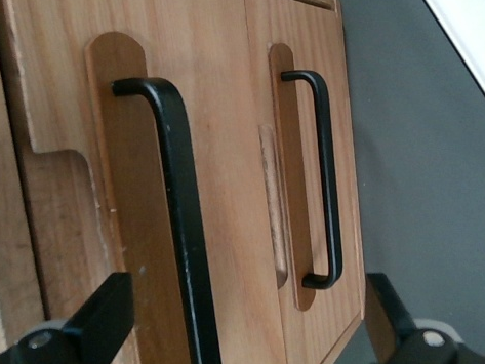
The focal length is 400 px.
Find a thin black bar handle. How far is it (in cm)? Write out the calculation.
Pixel: (163, 95)
Edges: (142, 77), (221, 360)
Size in the image = √((221 − 142)² + (360 − 77)²) = 294 px
True size ≈ 12.9 cm
Depth = focal length × true size ÷ size in the image = 400 × 12.9 ÷ 294 = 17.6 cm
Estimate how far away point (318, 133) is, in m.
0.290
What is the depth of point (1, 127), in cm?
13.9
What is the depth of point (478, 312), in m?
0.374
